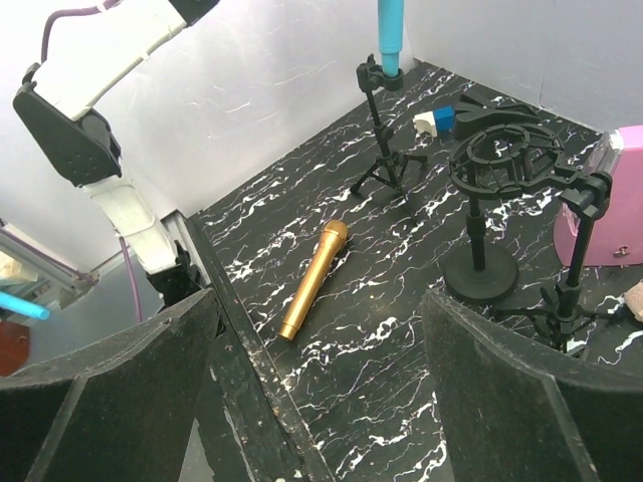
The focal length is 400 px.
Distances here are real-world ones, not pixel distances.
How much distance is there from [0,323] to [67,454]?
41.00 inches

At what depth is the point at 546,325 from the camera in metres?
0.450

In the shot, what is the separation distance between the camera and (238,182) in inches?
38.41

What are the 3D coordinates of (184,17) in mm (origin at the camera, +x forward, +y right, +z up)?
(424, -150, 248)

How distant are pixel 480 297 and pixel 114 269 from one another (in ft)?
2.690

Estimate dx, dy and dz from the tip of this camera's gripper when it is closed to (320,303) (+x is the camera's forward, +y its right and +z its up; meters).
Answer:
(0.533, 0.000, -0.082)

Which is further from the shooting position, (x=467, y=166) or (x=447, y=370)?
(x=467, y=166)

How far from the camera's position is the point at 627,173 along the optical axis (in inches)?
17.69

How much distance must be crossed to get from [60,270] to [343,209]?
66.1 centimetres

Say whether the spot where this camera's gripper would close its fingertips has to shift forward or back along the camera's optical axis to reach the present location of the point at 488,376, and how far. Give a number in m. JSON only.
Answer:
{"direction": "back", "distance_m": 0.062}

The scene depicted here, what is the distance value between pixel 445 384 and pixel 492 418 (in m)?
0.033

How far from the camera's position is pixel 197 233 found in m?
0.916

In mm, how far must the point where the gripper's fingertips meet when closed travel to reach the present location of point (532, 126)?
312

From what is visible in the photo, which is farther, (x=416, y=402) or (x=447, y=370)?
(x=416, y=402)

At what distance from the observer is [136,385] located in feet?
0.275

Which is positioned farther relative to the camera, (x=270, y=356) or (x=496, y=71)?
(x=496, y=71)

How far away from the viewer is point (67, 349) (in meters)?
0.832

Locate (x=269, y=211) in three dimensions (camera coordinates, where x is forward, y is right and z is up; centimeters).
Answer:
(87.1, -11.5, 7.4)

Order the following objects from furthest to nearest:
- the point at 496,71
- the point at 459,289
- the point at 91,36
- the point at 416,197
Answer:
the point at 496,71 > the point at 416,197 > the point at 459,289 > the point at 91,36

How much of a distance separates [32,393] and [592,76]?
2.736ft

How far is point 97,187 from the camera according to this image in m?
0.529

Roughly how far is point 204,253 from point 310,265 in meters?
0.292

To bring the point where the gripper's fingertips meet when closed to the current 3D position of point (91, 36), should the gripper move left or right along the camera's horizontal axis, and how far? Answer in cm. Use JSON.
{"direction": "left", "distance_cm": 24.7}

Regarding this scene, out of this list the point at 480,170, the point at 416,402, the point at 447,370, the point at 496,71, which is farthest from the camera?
the point at 496,71

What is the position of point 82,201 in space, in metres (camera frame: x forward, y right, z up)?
(0.858, -0.525, 0.096)

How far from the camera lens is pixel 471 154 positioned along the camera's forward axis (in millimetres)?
350

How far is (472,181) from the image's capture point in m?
0.356
